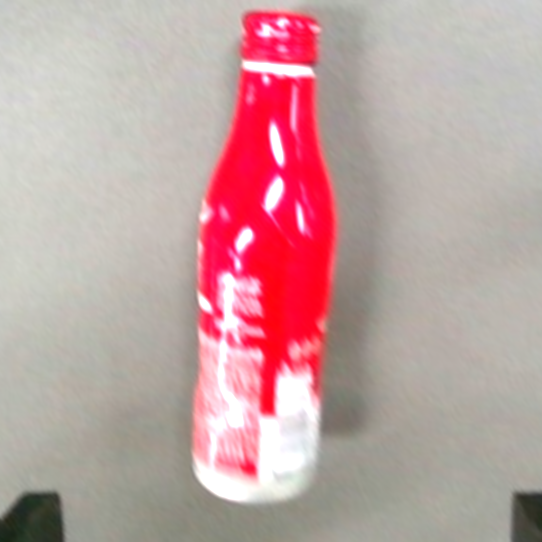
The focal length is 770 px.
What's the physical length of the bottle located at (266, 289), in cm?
It's about 18.3 cm long.
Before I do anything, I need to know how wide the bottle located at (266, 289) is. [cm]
It's about 5.0 cm across.
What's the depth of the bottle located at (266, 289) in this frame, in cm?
27.5 cm.
